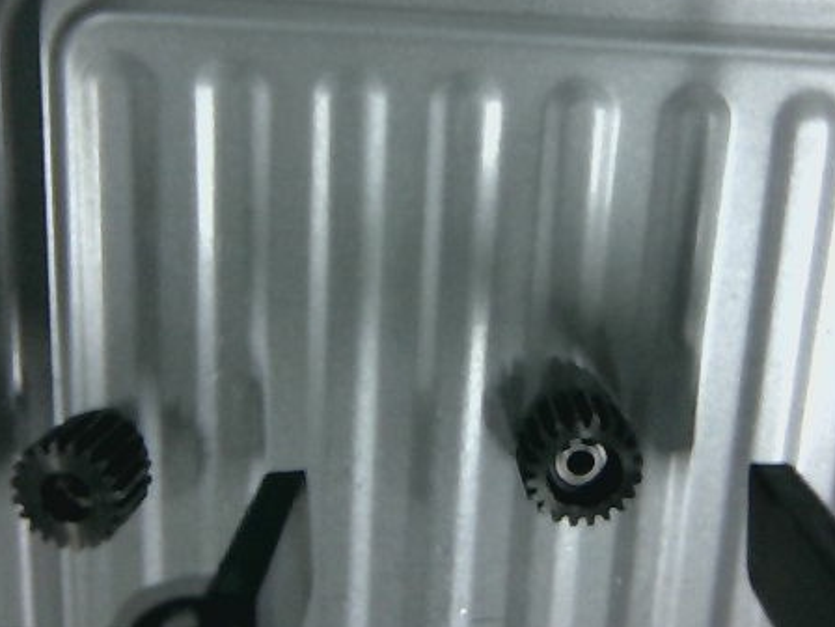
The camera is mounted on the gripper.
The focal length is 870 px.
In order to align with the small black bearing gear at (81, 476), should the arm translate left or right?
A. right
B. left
B
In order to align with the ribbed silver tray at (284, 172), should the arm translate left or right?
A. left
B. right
A
